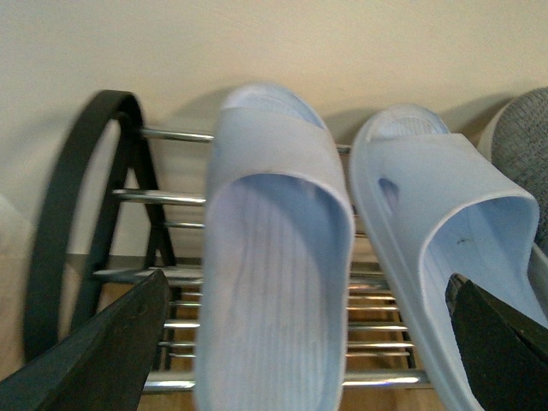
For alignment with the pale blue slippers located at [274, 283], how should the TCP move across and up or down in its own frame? left by 8 millimetres / down by 73 millimetres
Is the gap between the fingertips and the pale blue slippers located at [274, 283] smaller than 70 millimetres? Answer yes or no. no
